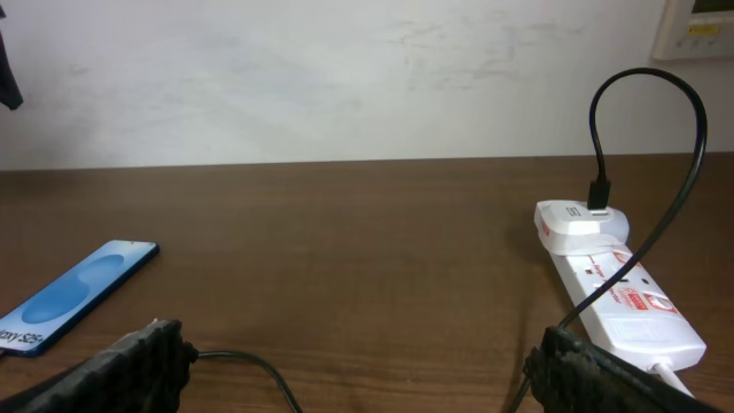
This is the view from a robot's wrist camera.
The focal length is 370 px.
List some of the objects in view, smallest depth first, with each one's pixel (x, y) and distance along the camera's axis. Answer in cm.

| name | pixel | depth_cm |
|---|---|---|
| white power strip | [635, 321] | 26.9 |
| blue smartphone | [28, 330] | 33.0 |

